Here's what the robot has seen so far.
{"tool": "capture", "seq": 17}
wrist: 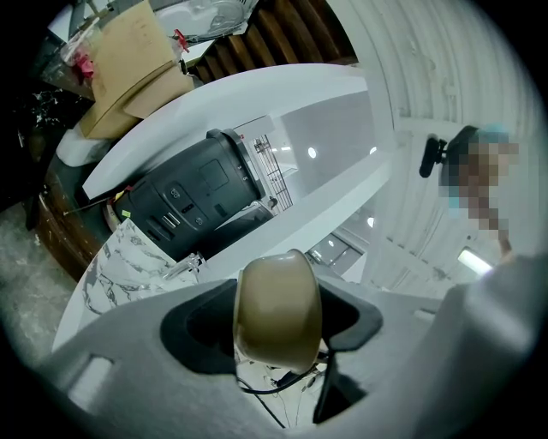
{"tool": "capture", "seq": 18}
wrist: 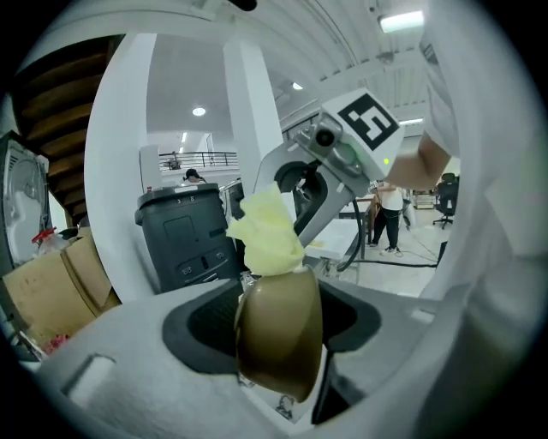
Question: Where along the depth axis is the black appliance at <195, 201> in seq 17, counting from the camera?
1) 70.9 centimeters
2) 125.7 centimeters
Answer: 1

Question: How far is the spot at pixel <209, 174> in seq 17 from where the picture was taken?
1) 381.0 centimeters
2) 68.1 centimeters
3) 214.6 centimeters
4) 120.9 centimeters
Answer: 2

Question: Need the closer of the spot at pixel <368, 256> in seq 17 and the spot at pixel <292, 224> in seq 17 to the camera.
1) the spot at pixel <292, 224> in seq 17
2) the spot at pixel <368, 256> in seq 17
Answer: 1

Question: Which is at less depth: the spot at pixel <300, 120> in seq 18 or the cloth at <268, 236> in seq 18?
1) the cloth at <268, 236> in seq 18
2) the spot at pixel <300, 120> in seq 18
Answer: 1

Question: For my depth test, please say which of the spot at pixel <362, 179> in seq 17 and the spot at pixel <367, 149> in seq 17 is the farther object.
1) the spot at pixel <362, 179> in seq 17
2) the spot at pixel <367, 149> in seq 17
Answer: 2

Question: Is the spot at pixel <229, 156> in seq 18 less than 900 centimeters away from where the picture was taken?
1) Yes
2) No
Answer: 1

